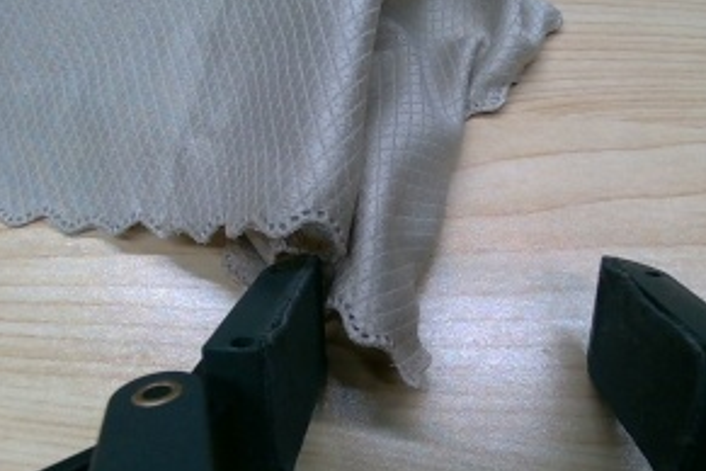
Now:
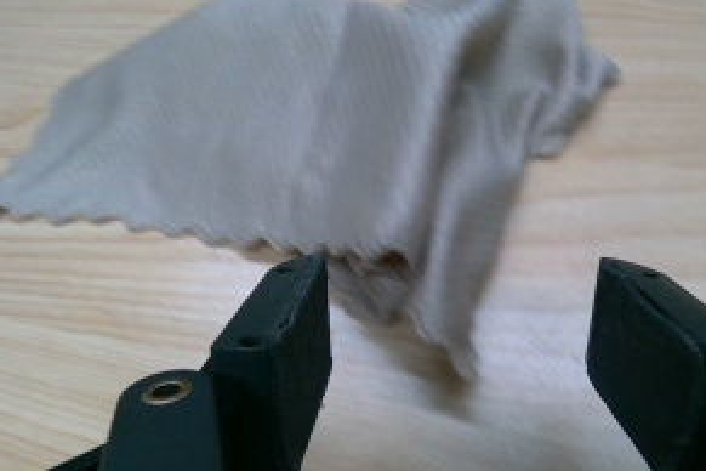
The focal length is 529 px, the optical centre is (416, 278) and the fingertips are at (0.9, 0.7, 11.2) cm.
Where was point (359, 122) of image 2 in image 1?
[261, 69]
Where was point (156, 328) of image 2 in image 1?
out of view
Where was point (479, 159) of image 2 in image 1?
[414, 111]
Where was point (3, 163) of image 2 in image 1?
out of view
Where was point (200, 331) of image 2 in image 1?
[56, 350]
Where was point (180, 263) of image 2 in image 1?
[27, 260]
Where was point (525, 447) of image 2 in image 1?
[492, 461]
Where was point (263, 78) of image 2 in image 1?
[129, 15]
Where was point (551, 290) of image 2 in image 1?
[509, 269]
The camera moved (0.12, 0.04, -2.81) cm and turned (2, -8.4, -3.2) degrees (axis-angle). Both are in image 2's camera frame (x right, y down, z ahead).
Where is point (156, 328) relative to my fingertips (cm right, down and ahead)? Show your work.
Same point in image 1: out of view, so can't triangulate
Depth by eye ~ 14.7 cm
Right of the camera = (x - centre x) * depth / focal length = (156 - 416) * 14.7 / 529 = -7.2 cm
Down from the camera = (y - centre y) * depth / focal length = (328 - 278) * 14.7 / 529 = 1.4 cm
From the fingertips = (right, down, depth) - fingertips = (-7.2, 1.4, 14.7) - (0.9, 0.7, 11.2) = (-8.1, 0.7, 3.5) cm
Between the fingers? no
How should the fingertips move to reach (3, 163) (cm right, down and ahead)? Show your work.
Same point in image 1: out of view, so can't triangulate
Depth by eye ~ 18.8 cm
Right of the camera = (x - centre x) * depth / focal length = (3 - 416) * 18.8 / 529 = -14.7 cm
Down from the camera = (y - centre y) * depth / focal length = (163 - 278) * 18.8 / 529 = -4.1 cm
From the fingertips = (right, down, depth) - fingertips = (-14.7, -4.1, 18.8) - (0.9, 0.7, 11.2) = (-15.6, -4.8, 7.6) cm
Between the fingers? no
